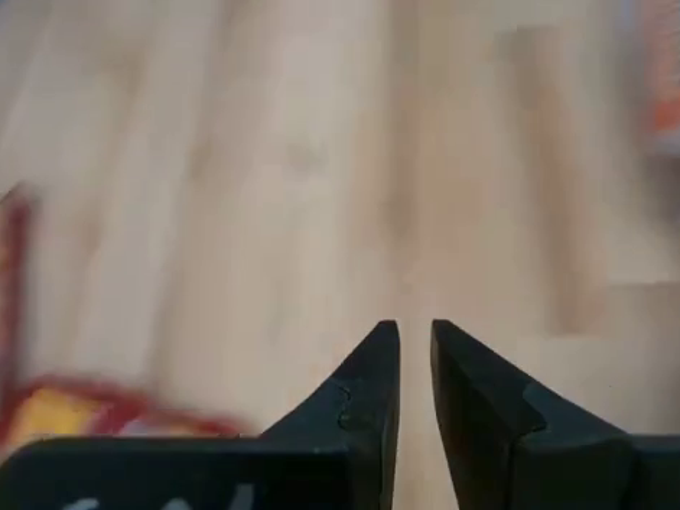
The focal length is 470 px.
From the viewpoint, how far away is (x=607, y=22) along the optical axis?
0.295 metres

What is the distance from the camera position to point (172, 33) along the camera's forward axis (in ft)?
1.189

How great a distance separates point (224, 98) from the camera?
0.326 m

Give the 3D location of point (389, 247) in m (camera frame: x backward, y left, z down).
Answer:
(-0.259, -0.028, -0.004)

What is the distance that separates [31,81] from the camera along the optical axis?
1.207 ft

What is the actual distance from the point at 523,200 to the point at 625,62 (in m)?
0.120

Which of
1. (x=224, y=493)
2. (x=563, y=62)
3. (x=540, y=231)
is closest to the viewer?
(x=224, y=493)

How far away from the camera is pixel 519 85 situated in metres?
0.287

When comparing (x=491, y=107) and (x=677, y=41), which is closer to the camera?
(x=677, y=41)

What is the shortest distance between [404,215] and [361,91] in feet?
0.320

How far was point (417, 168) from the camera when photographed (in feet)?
0.907

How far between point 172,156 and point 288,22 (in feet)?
0.432

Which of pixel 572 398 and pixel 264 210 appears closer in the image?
pixel 572 398

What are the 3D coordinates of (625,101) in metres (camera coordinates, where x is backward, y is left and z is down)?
(-0.269, -0.172, -0.092)

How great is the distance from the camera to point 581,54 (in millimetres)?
288

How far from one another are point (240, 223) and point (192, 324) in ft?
0.211

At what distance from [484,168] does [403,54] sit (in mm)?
105

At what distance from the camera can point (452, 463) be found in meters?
0.088

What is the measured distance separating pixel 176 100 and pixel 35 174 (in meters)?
0.106

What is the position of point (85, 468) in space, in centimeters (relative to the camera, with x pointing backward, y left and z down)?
(-3.6, 1.9, 1.6)

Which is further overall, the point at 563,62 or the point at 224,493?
the point at 563,62

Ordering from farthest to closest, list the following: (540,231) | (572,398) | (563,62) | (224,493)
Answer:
(563,62), (540,231), (572,398), (224,493)

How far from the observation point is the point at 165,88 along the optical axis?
0.340 m
